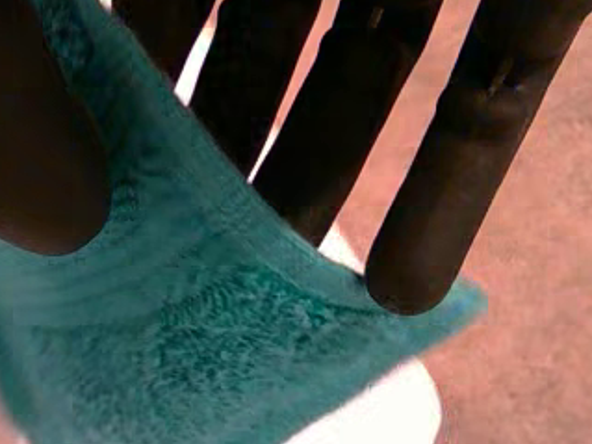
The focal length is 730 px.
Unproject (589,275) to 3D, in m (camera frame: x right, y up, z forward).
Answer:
(0.268, -0.052, 0.719)

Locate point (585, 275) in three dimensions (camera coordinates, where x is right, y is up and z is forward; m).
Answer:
(0.265, -0.052, 0.721)

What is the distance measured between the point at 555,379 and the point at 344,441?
0.28m

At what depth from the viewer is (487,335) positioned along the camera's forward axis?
0.77 meters

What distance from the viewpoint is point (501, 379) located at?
2.548 ft

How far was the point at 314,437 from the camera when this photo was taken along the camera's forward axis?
21.79 inches

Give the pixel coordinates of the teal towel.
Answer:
[175, 353]

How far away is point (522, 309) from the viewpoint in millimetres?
750

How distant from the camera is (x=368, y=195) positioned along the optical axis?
2.529 feet

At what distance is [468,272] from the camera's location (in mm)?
760

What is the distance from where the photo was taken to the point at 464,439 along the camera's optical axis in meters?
0.81

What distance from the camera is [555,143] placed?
0.70 metres
